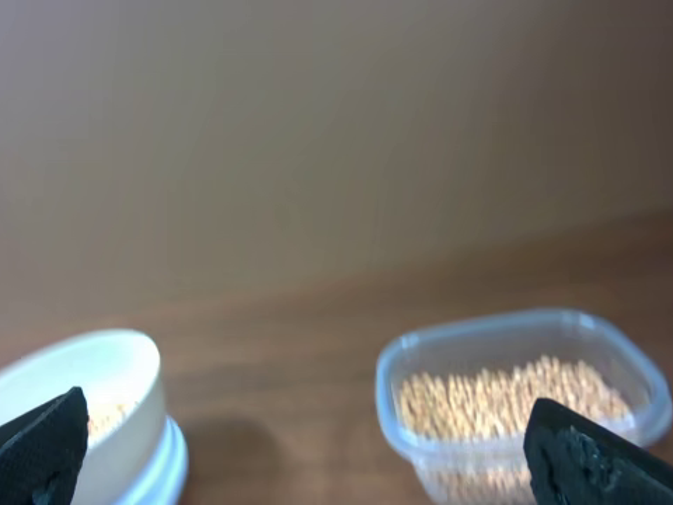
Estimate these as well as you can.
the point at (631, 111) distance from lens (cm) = 57
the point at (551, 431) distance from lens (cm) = 9
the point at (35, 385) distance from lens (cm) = 37
